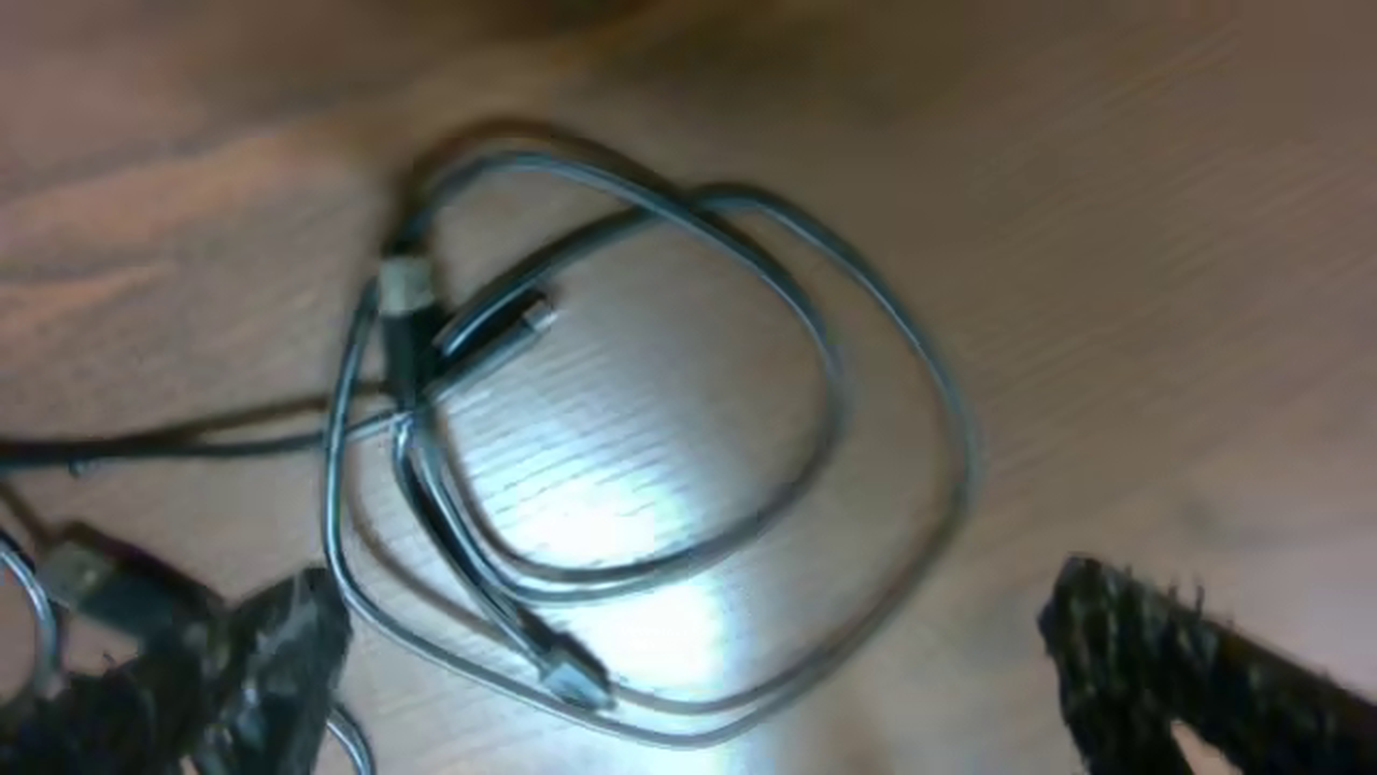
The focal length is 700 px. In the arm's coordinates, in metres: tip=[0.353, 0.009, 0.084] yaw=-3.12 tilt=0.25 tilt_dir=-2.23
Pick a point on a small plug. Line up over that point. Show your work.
Small plug: at (504, 343)
Going straight down, the gripper lands at: (625, 427)
Gap right in the image ≈ -0.030 m
Gap up in the image ≈ 0.024 m
Image right, in the arm's axes = (cos(yaw), sin(yaw)) = (cos(-3.12), sin(-3.12)) = (-1.000, -0.022)
Image up, in the arm's axes = (-sin(yaw), cos(yaw)) = (0.022, -1.000)
Move = gap right × image right + gap up × image up = -0.030 × (-1.000, -0.022) + 0.024 × (0.022, -1.000) = (0.031, -0.023) m
Target = tip + move = (0.353, 0.009) + (0.031, -0.023) = (0.384, -0.014) m
Distance to move = √(0.031² + (-0.023)²) = 0.039 m
Lined up before the move (within 0.02 m)? 0.039 ≥ 0.02, so no
